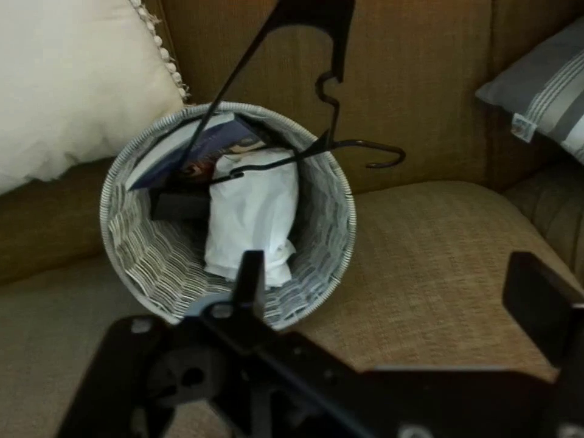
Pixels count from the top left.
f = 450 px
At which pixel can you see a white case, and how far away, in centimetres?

253,213, 60 cm

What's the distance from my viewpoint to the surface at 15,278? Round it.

roughly 74 cm

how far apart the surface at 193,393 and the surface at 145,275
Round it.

roughly 46 cm

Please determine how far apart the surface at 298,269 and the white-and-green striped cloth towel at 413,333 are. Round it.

can't see any white-and-green striped cloth towel

